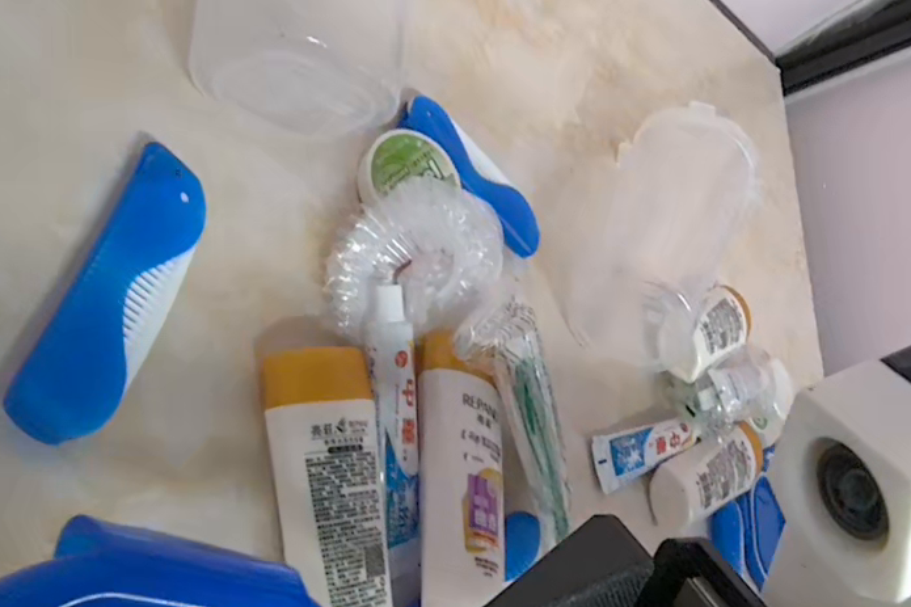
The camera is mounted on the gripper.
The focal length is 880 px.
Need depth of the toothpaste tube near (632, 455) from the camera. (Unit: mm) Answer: I'd estimate 486 mm.
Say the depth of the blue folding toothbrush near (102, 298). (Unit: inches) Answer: It's roughly 10.4 in from the lens.
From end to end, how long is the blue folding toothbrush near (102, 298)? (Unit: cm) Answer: It's 9.5 cm long.
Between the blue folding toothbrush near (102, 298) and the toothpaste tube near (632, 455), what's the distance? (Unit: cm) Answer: Somewhere around 30.0 cm.
